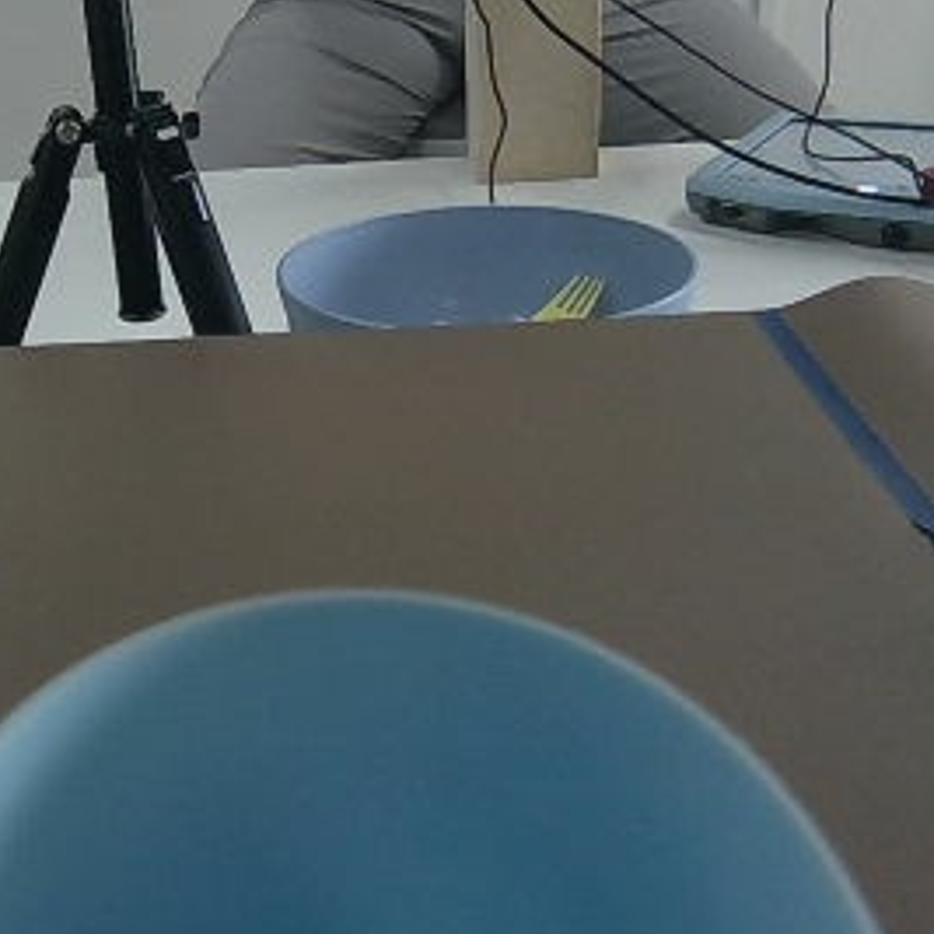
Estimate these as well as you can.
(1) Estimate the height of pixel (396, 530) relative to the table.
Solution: 0 mm
